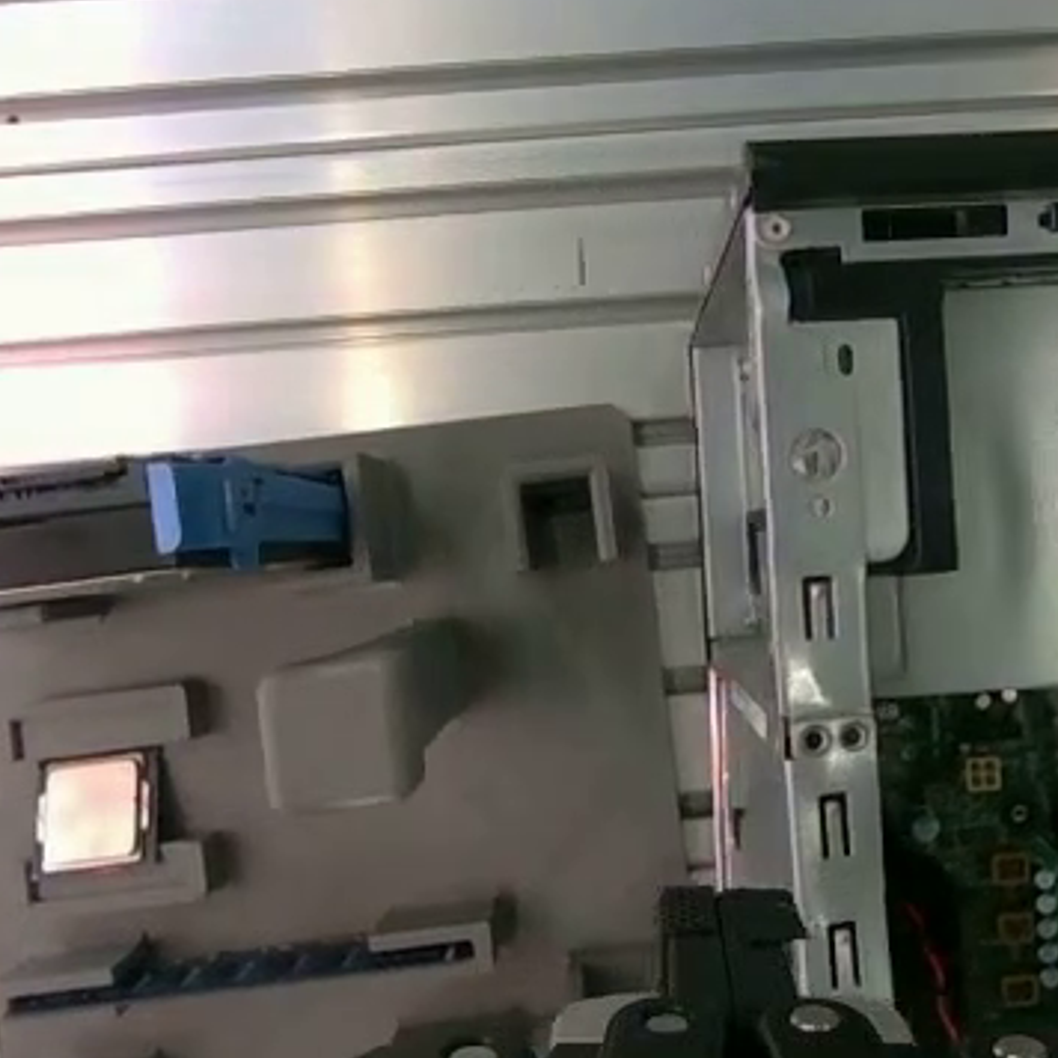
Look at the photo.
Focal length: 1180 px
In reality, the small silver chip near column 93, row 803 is 3.4 centimeters wide.
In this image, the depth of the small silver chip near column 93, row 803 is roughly 35.4 centimeters.
